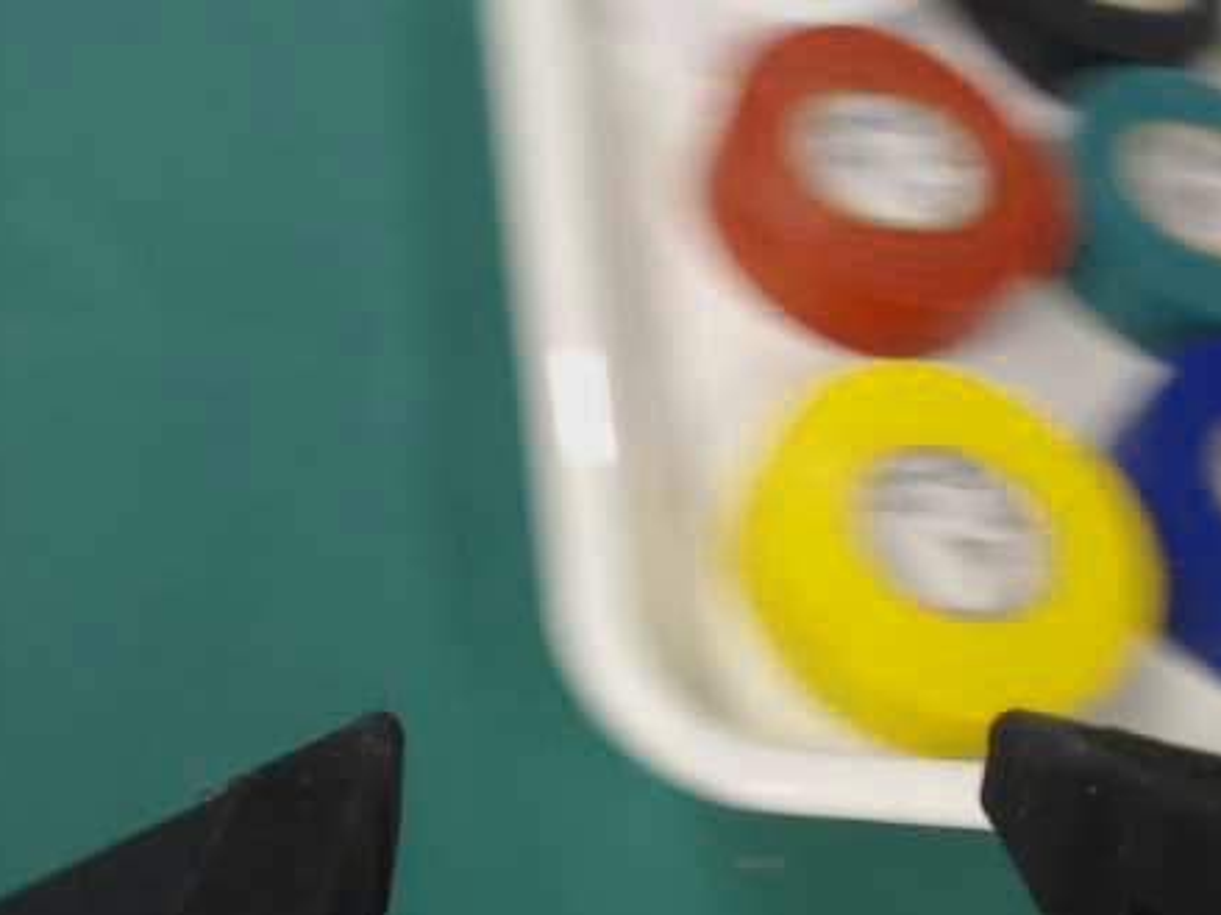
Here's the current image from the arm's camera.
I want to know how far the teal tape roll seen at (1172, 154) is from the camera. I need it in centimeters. 38.5 cm
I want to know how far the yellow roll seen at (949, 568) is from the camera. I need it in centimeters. 34.8 cm
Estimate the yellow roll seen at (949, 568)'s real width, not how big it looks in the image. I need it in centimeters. 7.2 cm
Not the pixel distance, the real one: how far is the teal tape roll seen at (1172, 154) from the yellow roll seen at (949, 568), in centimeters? 11.5 cm
